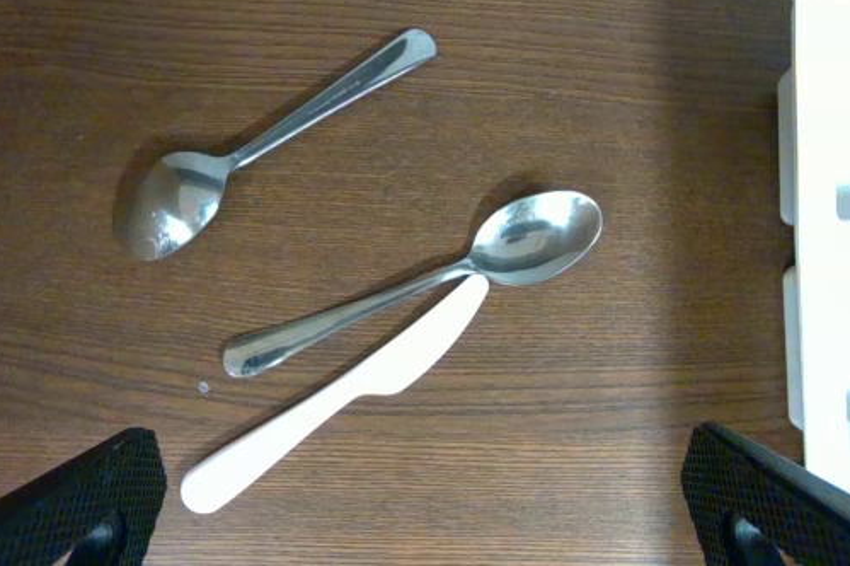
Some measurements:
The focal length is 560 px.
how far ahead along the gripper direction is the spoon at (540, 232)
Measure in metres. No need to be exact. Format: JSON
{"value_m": 0.19}
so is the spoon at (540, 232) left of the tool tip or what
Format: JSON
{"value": false}
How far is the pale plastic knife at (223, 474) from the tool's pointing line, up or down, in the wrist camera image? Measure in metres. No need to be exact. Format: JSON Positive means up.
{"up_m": -0.14}
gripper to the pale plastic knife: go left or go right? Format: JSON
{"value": "left"}
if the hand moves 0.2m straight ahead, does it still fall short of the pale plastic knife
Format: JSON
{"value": false}
